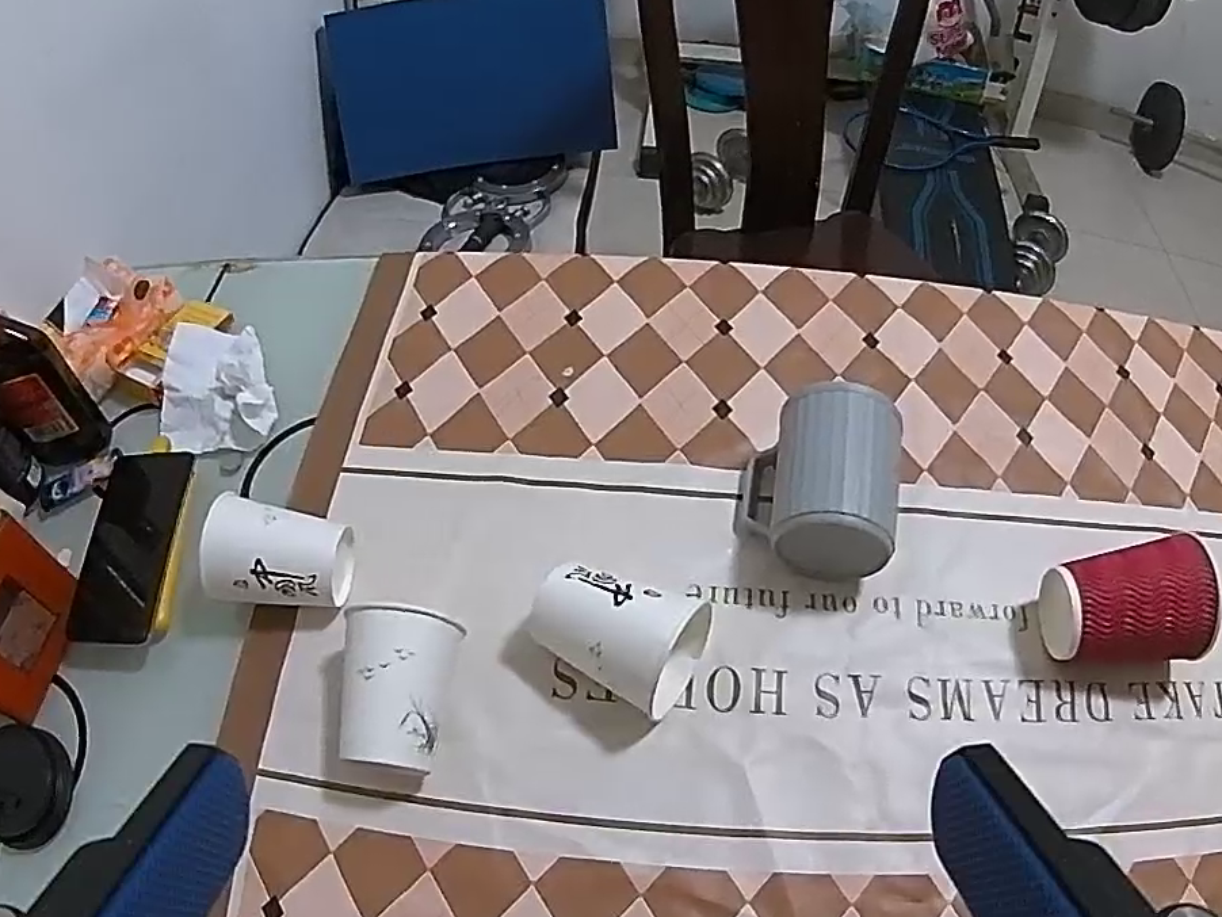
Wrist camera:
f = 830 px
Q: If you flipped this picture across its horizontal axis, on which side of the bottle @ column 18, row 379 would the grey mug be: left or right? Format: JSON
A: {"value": "right"}
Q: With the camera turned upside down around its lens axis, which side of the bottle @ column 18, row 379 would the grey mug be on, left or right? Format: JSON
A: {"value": "left"}
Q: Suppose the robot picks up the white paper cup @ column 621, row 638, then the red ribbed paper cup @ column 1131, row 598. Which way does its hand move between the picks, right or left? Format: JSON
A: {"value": "right"}
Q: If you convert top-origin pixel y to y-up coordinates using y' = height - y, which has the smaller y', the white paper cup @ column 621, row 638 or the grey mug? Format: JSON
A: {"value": "the white paper cup"}
